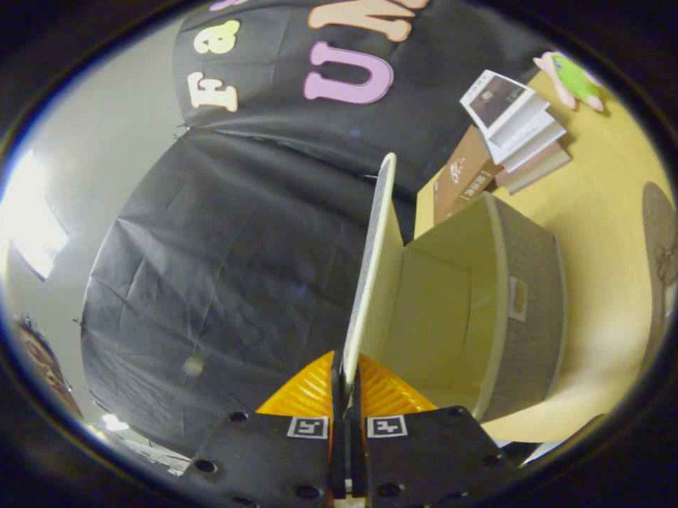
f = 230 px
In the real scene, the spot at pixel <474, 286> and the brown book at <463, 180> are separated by 11 inches, point to point.
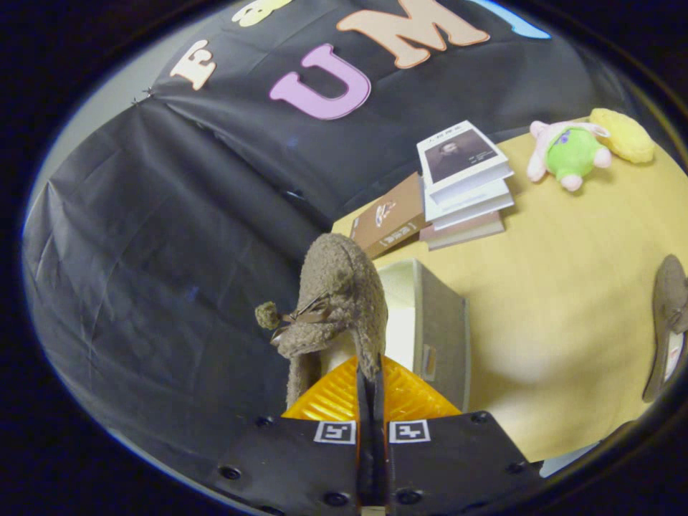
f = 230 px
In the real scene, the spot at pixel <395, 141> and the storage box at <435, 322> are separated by 30 inches, point to point.
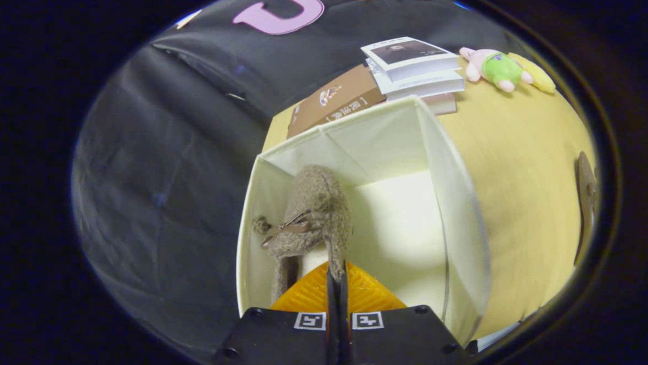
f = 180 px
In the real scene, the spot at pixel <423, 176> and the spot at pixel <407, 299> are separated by 8 inches, point to point.
